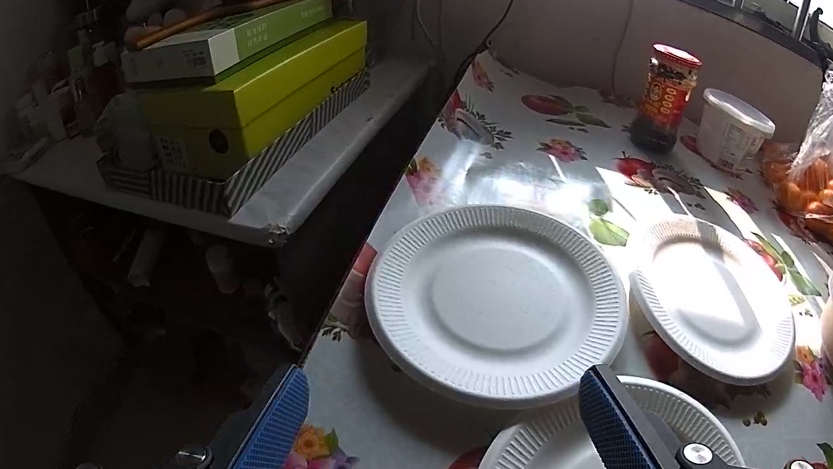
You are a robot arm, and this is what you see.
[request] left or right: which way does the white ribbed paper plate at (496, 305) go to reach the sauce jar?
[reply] Right
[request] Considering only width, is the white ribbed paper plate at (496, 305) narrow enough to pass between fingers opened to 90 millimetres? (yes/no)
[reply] No
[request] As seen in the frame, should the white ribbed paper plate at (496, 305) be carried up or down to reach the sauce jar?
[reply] Up
